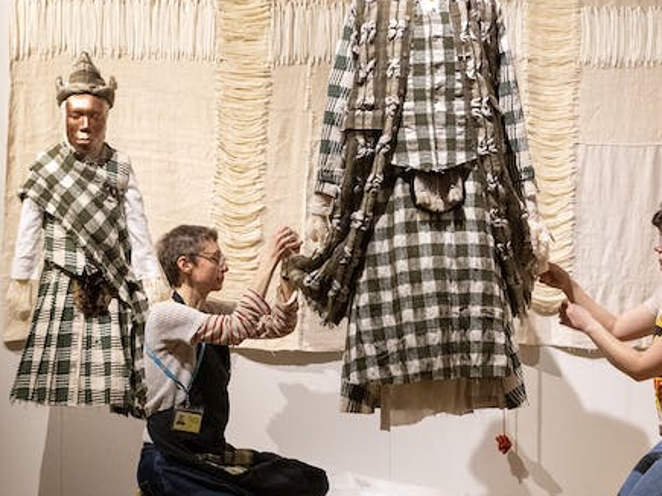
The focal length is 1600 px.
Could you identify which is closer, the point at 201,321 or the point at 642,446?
the point at 201,321

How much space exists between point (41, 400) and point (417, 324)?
1.18m

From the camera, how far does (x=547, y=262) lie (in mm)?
4283

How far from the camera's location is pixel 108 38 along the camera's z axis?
5154mm

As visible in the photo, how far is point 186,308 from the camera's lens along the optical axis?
4.29m

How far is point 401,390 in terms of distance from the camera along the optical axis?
13.9 feet

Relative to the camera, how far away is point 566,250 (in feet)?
17.3

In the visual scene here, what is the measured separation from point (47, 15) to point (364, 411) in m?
1.77

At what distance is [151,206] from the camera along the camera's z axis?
5.16m

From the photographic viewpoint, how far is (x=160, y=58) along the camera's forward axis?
5179mm

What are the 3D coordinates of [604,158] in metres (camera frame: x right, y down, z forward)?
(0.91, -0.29, 5.28)

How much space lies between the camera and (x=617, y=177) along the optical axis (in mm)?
5292

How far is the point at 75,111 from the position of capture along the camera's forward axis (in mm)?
4663

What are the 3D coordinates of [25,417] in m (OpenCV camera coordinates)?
(-0.98, 0.54, 5.18)

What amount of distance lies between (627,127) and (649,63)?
0.74 ft

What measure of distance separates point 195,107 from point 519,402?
1.62m

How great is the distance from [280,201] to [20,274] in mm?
939

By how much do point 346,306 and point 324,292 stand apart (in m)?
0.07

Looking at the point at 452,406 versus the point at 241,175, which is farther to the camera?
the point at 241,175

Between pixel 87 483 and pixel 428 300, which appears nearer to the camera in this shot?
pixel 428 300

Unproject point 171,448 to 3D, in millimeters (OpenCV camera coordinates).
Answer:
(-415, 519, 4193)
